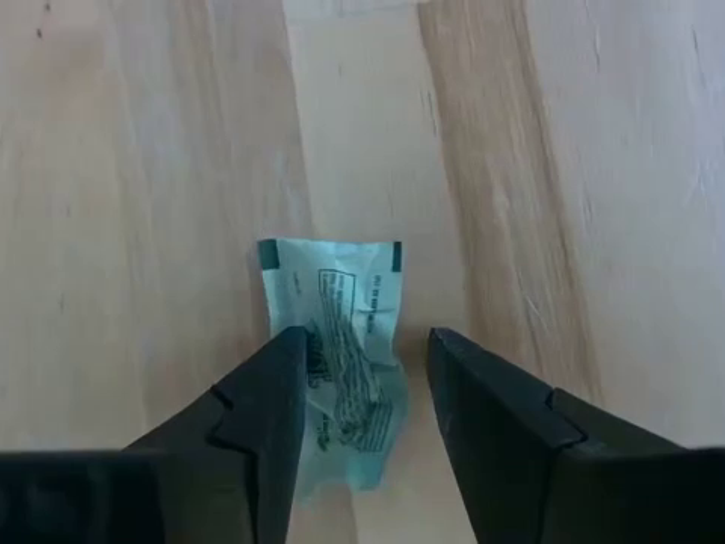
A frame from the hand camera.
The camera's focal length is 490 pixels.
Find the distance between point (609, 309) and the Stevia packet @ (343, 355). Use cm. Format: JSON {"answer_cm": 5.7}
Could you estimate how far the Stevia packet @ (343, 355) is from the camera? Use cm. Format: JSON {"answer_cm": 10.1}
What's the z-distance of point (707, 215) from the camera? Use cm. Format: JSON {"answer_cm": 10.7}
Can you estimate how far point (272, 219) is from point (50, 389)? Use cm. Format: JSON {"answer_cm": 6.1}
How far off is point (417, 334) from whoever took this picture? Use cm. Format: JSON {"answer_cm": 10.6}
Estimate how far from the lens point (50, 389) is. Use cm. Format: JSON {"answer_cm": 10.3}
